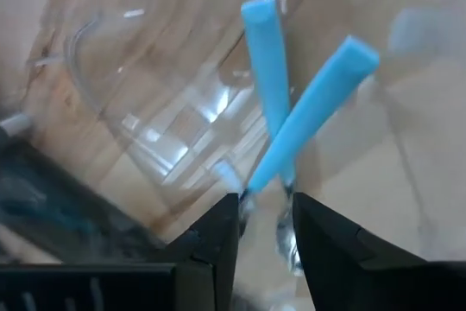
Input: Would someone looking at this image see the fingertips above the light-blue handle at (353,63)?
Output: No.
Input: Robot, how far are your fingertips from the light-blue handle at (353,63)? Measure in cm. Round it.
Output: About 8 cm.
